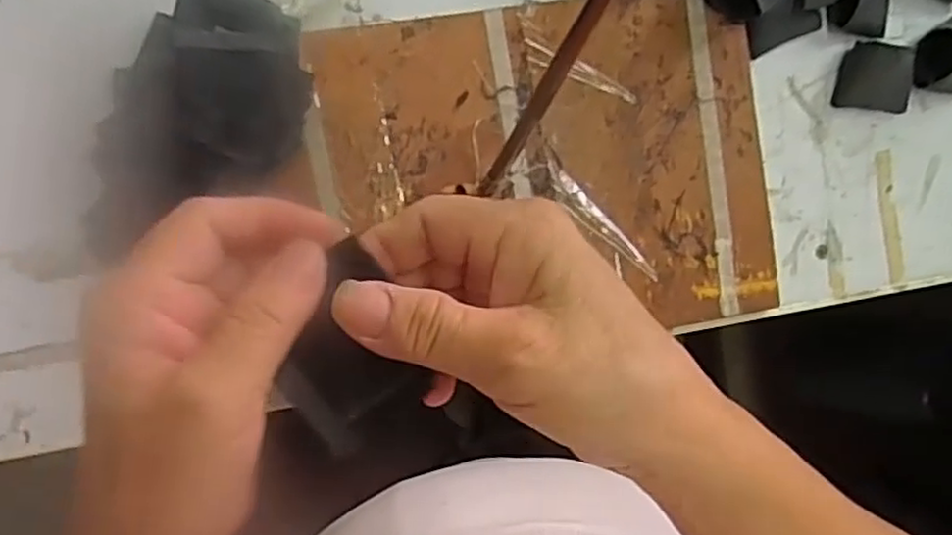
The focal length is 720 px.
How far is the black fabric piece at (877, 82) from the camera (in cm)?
39.5
